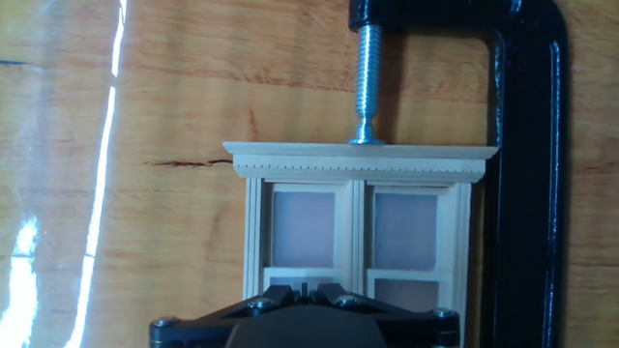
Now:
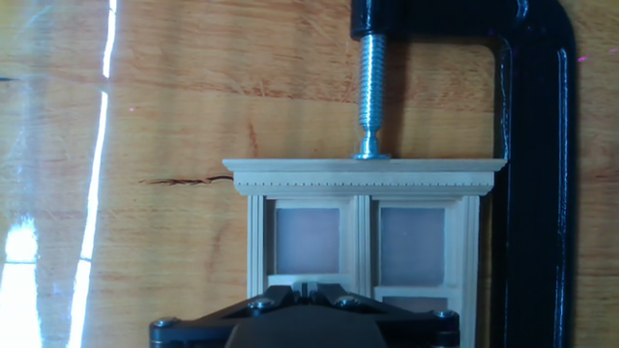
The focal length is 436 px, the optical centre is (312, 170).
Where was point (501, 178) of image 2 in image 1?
[492, 166]
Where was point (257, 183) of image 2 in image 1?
[256, 165]
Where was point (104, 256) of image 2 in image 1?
[108, 233]
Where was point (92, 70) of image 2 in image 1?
[101, 55]
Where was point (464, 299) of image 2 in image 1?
[455, 283]
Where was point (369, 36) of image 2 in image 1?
[367, 26]
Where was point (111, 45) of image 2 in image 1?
[121, 33]
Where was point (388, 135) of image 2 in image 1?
[384, 123]
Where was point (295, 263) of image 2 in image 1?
[290, 245]
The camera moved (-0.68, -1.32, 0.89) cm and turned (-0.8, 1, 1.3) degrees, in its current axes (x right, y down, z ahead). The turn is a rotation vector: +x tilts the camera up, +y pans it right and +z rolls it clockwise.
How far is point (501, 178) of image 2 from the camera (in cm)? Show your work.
Match in image 1: (492, 166)
Lens distortion: small
Corrected for the turn = (492, 166) rotated by (0.8, -1, -1.3) degrees = (483, 156)
Disparity in y = 156 - 178 = -22 px
Pixels from centre = 156 - 170 = -14 px
Depth = (focal length * move down - pixels from centre * move ahead) / disparity = (436 * (-1.32) - (-14) * 0.89) / (-22) = (-575.52 - (-12.46)) / (-22) = -563.06 / (-22) = 25.6 cm
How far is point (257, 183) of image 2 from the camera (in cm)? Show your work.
Match in image 1: (256, 165)
Lens distortion: small
Corrected for the turn = (256, 165) rotated by (0.8, -1, -1.3) degrees = (248, 160)
Disparity in y = 160 - 183 = -23 px
Pixels from centre = 160 - 170 = -10 px
Depth = (focal length * move down - pixels from centre * move ahead) / disparity = (436 * (-1.32) - (-10) * 0.89) / (-23) = (-575.52 - (-8.9)) / (-23) = -566.62 / (-23) = 24.6 cm
